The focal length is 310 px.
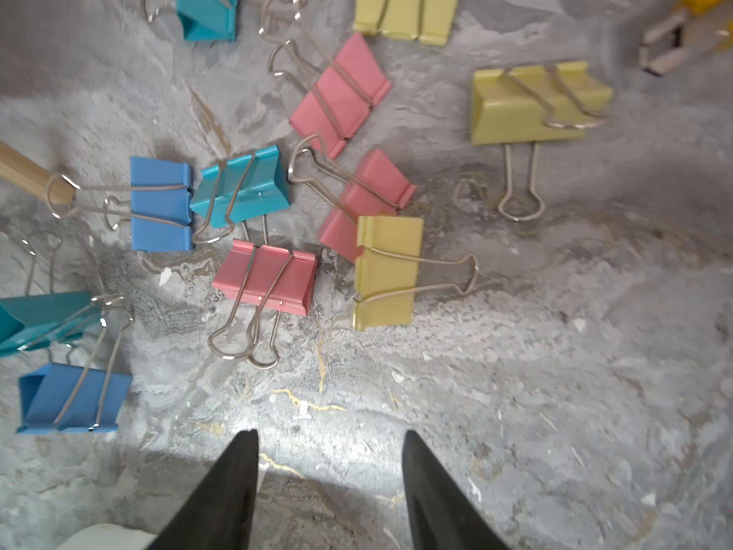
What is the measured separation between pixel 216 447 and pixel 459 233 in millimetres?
190

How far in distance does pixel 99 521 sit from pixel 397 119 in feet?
1.029

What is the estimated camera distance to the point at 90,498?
0.193 metres

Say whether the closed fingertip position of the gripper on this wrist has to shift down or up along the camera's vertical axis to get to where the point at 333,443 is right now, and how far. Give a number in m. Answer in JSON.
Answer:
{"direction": "down", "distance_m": 0.043}

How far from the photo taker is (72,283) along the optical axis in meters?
0.188

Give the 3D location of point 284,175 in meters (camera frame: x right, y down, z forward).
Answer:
(-0.048, -0.053, 0.172)

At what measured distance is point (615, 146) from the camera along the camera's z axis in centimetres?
16.7

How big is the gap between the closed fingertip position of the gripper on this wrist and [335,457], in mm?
100

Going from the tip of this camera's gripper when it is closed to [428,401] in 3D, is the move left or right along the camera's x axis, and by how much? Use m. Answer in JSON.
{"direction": "right", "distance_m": 0.044}

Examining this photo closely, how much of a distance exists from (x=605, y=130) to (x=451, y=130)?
0.072m

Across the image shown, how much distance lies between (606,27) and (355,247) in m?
0.158

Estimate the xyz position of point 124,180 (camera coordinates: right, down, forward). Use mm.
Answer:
(-159, -58, 184)

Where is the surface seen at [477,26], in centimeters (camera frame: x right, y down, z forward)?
(5.7, -12.1, 16.8)

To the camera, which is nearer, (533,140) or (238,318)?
(533,140)

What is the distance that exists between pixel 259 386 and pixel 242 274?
68 millimetres

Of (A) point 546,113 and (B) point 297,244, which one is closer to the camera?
(A) point 546,113

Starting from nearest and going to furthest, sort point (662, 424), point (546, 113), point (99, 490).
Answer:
point (546, 113), point (662, 424), point (99, 490)

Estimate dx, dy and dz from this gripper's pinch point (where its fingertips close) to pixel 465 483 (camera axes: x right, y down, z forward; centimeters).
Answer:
(3.3, -0.5, -2.1)

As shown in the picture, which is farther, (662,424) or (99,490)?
(99,490)

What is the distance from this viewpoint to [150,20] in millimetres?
177

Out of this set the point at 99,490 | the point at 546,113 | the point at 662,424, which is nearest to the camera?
the point at 546,113

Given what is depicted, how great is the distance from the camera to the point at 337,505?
182 mm

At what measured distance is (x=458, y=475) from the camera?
3.04 inches

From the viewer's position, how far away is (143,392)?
18.8cm

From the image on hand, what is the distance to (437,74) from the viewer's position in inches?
6.70

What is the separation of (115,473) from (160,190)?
182 millimetres

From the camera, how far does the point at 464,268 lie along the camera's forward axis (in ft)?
0.567
